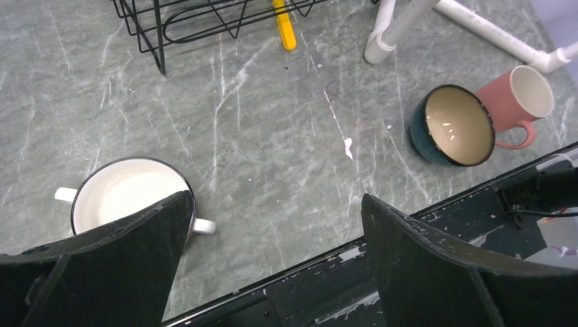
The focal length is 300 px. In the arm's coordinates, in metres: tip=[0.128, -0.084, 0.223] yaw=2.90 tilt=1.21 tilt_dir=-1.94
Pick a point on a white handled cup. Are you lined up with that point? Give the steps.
White handled cup: at (123, 194)
Spot straight below the gripper: (224, 230)
Offset right in the image ≈ -0.110 m
Offset up in the image ≈ 0.032 m
Image right, in the arm's axes = (cos(yaw), sin(yaw)) = (cos(2.90), sin(2.90)) = (-0.971, 0.239)
Image up, in the arm's axes = (-sin(yaw), cos(yaw)) = (-0.239, -0.971)
Move = offset right × image right + offset up × image up = -0.110 × (-0.971, 0.239) + 0.032 × (-0.239, -0.971) = (0.099, -0.057) m
Goal = tip + move = (0.128, -0.084) + (0.099, -0.057) = (0.227, -0.141) m
Distance to move = √(0.099² + (-0.057)²) = 0.114 m
Lined up (within 0.02 m)? 0.114 ≥ 0.02, so no
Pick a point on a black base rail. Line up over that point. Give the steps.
Black base rail: at (313, 289)
Spot straight below the gripper: (224, 230)
Offset right in the image ≈ 0.111 m
Offset up in the image ≈ -0.066 m
Image right, in the arm's axes = (cos(yaw), sin(yaw)) = (cos(2.90), sin(2.90)) = (-0.971, 0.239)
Image up, in the arm's axes = (-sin(yaw), cos(yaw)) = (-0.239, -0.971)
Move = offset right × image right + offset up × image up = 0.111 × (-0.971, 0.239) + (-0.066) × (-0.239, -0.971) = (-0.092, 0.091) m
Goal = tip + move = (0.128, -0.084) + (-0.092, 0.091) = (0.036, 0.007) m
Distance to move = √((-0.092)² + 0.091²) = 0.129 m
Lined up already (within 0.02 m)? 0.129 ≥ 0.02, so no
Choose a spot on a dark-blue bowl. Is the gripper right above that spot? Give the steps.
Dark-blue bowl: at (452, 125)
Spot straight below the gripper: (224, 230)
Offset right in the image ≈ 0.331 m
Offset up in the image ≈ 0.168 m
Image right, in the arm's axes = (cos(yaw), sin(yaw)) = (cos(2.90), sin(2.90)) = (-0.971, 0.239)
Image up, in the arm's axes = (-sin(yaw), cos(yaw)) = (-0.239, -0.971)
Move = offset right × image right + offset up × image up = 0.331 × (-0.971, 0.239) + 0.168 × (-0.239, -0.971) = (-0.362, -0.084) m
Goal = tip + move = (0.128, -0.084) + (-0.362, -0.084) = (-0.234, -0.168) m
Distance to move = √((-0.362)² + (-0.084)²) = 0.372 m
Lined up (within 0.02 m)? 0.372 ≥ 0.02, so no
